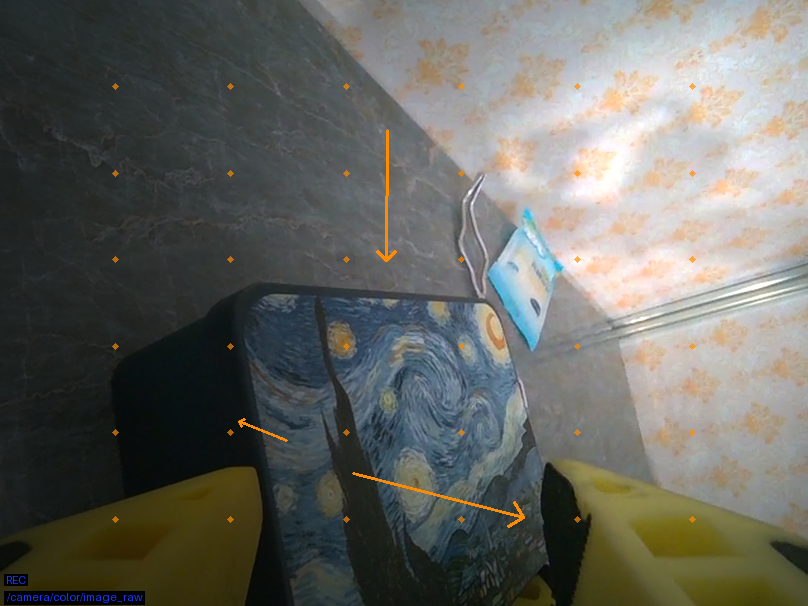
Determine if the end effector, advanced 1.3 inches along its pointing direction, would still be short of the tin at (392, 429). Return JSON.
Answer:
{"estimate": true}
